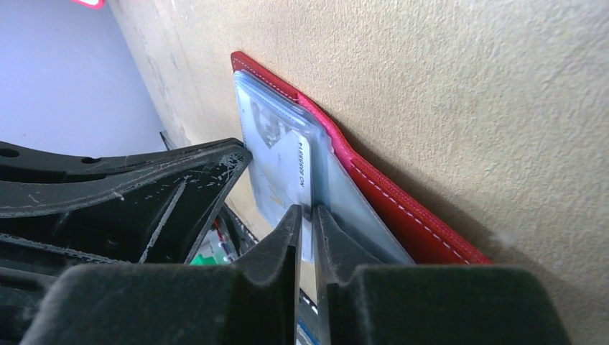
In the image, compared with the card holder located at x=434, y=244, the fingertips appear higher.
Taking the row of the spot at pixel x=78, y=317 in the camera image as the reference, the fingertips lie above it.
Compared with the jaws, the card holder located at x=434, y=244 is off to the right.
